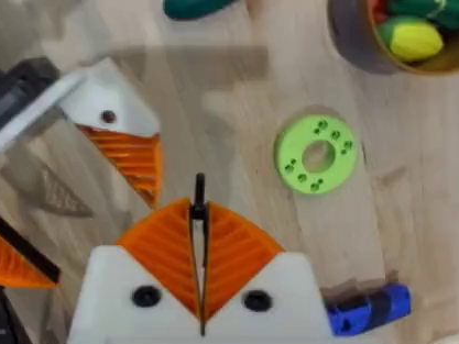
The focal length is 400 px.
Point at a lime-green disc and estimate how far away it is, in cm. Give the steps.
Position in the image: (315, 130)
Edge pixels: (275, 154), (356, 154)
Size in the image = 356 - 275 = 81 px
Real size ~ 8.9 cm
Distance = focal length * real size / size in the image = 400 * 8.9 / 81 = 44.0 cm
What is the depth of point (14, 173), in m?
0.430
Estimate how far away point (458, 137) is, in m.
0.466
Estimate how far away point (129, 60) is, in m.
0.404
